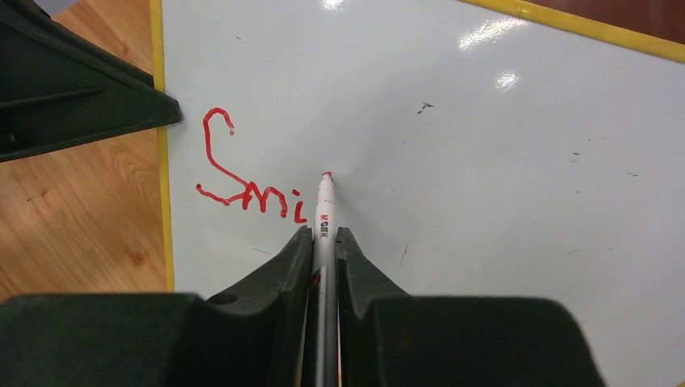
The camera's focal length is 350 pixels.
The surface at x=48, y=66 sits 158 mm from the camera.
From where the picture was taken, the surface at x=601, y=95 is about 142 mm away.
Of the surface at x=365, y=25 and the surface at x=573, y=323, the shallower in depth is the surface at x=573, y=323.
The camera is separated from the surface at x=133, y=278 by 332 mm.
